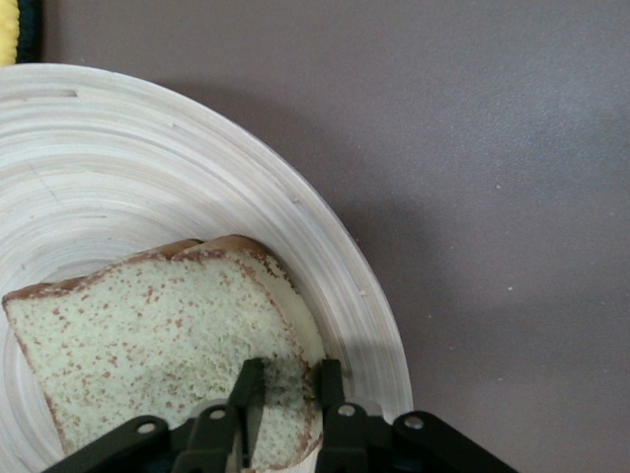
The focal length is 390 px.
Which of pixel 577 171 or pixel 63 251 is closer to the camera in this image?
pixel 577 171

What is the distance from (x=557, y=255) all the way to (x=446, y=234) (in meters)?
0.05

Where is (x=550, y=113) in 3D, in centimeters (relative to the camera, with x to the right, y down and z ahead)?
(10.1, -5.2, 16.6)

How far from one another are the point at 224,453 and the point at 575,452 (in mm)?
173

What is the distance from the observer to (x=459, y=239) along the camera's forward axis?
17.8cm

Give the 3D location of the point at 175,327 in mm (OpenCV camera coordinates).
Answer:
(-58, 38, 163)

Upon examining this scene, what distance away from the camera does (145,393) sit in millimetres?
172

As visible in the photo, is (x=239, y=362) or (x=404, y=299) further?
(x=404, y=299)

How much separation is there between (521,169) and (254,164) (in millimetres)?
115

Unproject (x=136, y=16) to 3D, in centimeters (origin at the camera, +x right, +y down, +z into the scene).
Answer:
(-8.8, -10.8, 19.2)

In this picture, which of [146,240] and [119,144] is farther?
[146,240]

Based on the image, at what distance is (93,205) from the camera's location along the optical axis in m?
0.18

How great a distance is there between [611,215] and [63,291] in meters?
0.24

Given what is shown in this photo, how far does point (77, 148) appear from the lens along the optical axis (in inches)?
6.65

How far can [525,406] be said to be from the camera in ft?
0.59

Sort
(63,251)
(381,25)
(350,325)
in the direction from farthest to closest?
(63,251), (381,25), (350,325)

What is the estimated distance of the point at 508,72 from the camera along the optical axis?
0.17 meters

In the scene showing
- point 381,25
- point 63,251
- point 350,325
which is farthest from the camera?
point 63,251

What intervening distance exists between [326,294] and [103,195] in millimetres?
113

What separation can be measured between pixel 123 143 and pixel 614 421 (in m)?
0.25

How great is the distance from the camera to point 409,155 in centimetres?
17.7

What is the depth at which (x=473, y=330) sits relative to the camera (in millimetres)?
181

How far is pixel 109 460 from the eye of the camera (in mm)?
96
